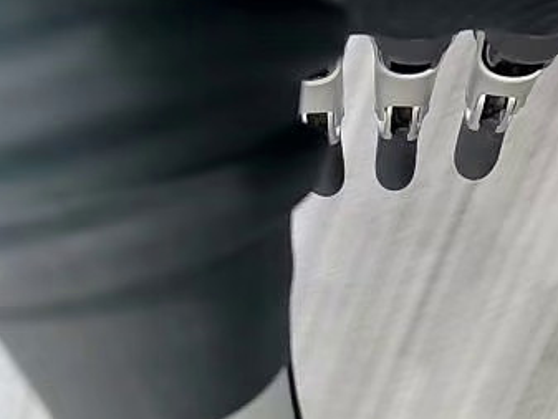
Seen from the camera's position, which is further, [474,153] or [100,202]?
[474,153]

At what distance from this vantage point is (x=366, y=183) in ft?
2.08

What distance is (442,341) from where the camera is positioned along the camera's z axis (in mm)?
576

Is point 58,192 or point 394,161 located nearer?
point 58,192

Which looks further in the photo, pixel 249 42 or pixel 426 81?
pixel 426 81

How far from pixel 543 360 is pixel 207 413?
1.799ft

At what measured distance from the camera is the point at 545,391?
0.50 m

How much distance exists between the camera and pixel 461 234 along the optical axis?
1.828 feet

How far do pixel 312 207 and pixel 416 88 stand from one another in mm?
529

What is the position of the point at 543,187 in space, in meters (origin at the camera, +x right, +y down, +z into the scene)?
(0.281, -0.023, 0.499)

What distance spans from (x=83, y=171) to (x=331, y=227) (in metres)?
0.63

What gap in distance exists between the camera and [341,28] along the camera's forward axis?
0.216 feet

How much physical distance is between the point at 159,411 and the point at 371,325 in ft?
1.98

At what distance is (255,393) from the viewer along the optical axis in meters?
0.07

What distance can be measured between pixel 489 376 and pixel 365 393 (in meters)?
0.17

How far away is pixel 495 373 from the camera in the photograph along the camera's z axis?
0.54m

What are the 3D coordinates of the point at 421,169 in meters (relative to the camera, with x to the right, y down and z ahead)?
(0.171, -0.047, 0.585)

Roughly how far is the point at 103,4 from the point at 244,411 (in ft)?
0.16

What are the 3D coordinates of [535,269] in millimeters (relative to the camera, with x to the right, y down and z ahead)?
(276, 65, 507)

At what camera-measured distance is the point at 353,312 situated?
2.139 feet

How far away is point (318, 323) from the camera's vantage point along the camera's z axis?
2.254 ft
